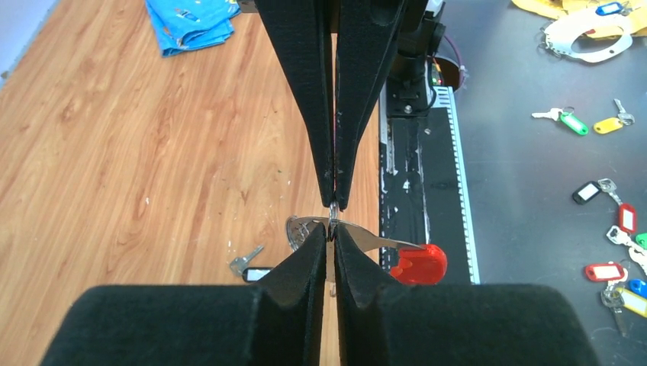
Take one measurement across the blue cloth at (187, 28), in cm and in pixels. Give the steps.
Actual size: about 15.9 cm
Endpoints: (153, 28), (233, 28)
Apparent size = 233 - 153 = 80 px
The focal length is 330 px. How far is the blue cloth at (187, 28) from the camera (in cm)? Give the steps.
Distance from the camera = focal length * actual size / apparent size = 330 * 15.9 / 80 = 65.6 cm
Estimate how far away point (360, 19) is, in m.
0.089
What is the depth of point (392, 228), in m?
0.472
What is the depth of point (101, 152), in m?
0.543
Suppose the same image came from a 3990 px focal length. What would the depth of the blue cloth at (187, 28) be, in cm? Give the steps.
Distance from the camera = focal length * actual size / apparent size = 3990 * 15.9 / 80 = 793.0 cm
